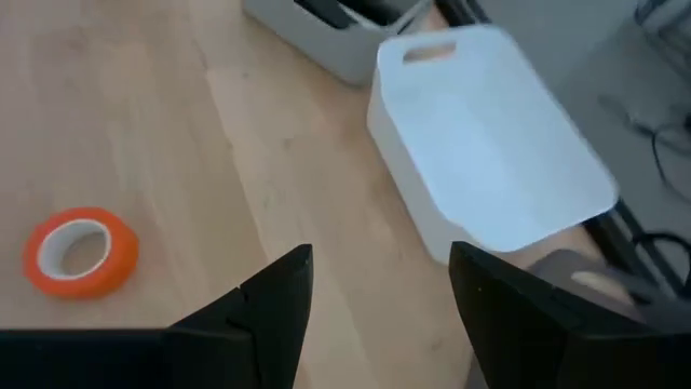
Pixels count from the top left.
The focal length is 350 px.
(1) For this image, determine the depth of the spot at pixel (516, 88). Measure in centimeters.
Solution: 32
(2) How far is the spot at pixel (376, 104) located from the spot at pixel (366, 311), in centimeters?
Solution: 18
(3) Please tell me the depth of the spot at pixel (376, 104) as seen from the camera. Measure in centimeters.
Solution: 31
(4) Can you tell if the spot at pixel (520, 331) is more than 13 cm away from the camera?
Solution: No
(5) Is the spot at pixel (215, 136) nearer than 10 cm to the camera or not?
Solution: No
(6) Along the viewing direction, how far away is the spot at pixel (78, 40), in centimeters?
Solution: 34
